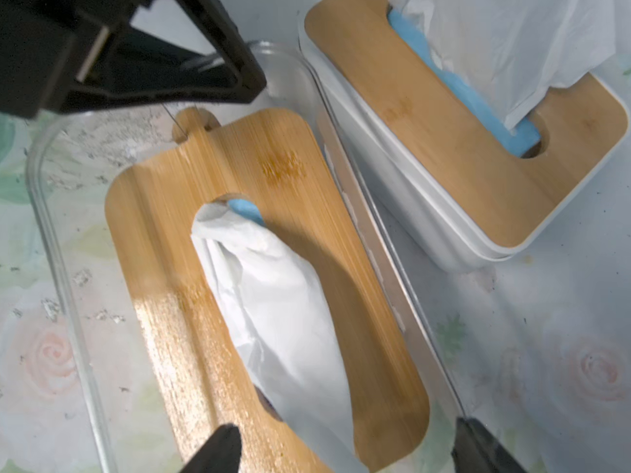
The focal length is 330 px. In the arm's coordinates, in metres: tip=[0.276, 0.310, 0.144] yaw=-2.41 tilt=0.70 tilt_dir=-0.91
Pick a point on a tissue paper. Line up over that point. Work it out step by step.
Tissue paper: pixel (522, 13)
Where the gripper would land: (336, 409)
Gap right in the image ≈ 0.078 m
Gap up in the image ≈ 0.154 m
Image right, in the arm's axes = (cos(yaw), sin(yaw)) = (cos(-2.41), sin(-2.41)) = (-0.744, -0.668)
Image up, in the arm's axes = (-sin(yaw), cos(yaw)) = (0.668, -0.744)
Move = gap right × image right + gap up × image up = 0.078 × (-0.744, -0.668) + 0.154 × (0.668, -0.744) = (0.045, -0.167) m
Target = tip + move = (0.276, 0.310) + (0.045, -0.167) = (0.321, 0.143) m
Distance to move = √(0.045² + (-0.167)²) = 0.173 m
Lined up already (within 0.02 m)? 0.173 ≥ 0.02, so no
